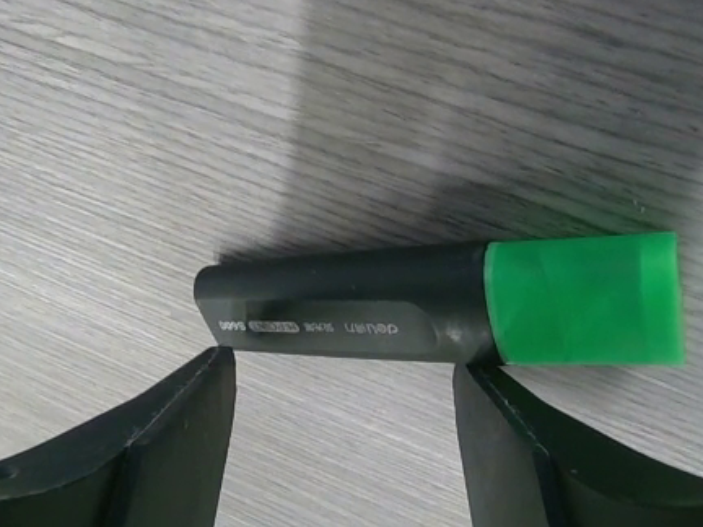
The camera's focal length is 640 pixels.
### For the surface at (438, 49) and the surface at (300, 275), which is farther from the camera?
The surface at (300, 275).

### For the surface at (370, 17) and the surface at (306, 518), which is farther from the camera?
The surface at (306, 518).

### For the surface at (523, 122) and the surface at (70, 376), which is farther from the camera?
The surface at (70, 376).

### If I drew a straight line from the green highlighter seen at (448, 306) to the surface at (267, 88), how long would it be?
6 centimeters.

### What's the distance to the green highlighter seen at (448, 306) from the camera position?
12 centimeters.

